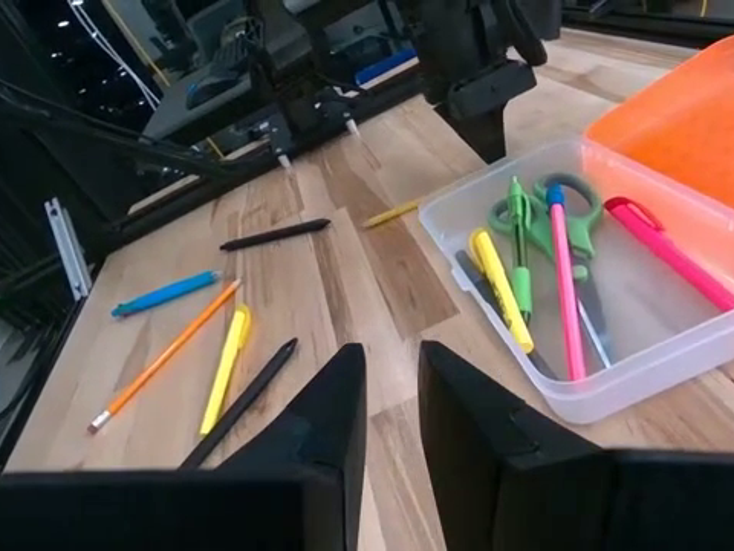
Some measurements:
> If you stretched a string from the yellow highlighter at (502, 283) straight to point (42, 49), how long would it be (cm)? Digits only.
368.9
> Please compute the straight-line distance between the pink pen at (566, 291) and the box already held green-handled scissors at (549, 215). Answer in cm. Digits only.
8.5
> Tell me whether the box already held green-handled scissors at (549, 215) is closer to the camera than the pink pen at (566, 291). (yes/no)
no
> I'd like the distance from the camera to the yellow highlighter at (502, 283). Answer in cm. Digits only.
31.3
> how far behind point (355, 241), depth-wise, is point (42, 49) (cm)? Digits only.
250.5
> the depth at point (89, 39) (cm)? Digits only.
307.6
